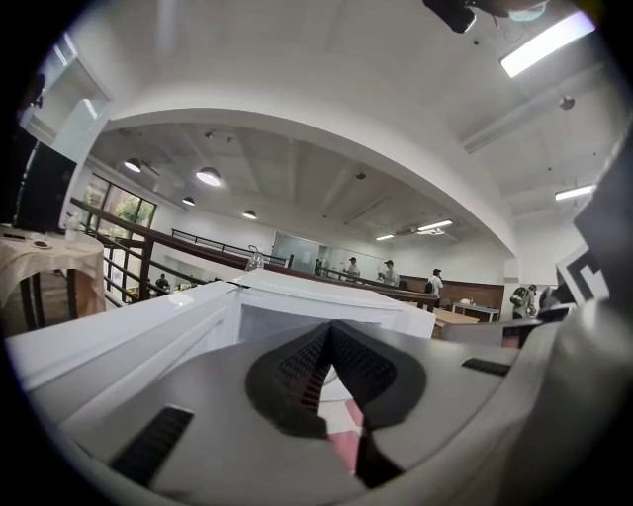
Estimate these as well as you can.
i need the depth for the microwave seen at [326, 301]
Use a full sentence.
The z-distance from the camera to the microwave seen at [326, 301] is 0.25 m.

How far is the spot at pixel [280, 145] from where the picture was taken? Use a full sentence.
Looking through the camera, the spot at pixel [280, 145] is about 2.60 m away.

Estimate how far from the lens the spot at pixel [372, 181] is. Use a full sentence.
In camera coordinates, the spot at pixel [372, 181] has a depth of 3.14 m.

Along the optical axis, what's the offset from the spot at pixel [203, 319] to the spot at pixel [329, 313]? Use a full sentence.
The camera's distance to the spot at pixel [329, 313] is greater than its distance to the spot at pixel [203, 319] by 0.14 m.

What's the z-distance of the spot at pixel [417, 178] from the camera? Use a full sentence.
Looking through the camera, the spot at pixel [417, 178] is about 1.34 m away.

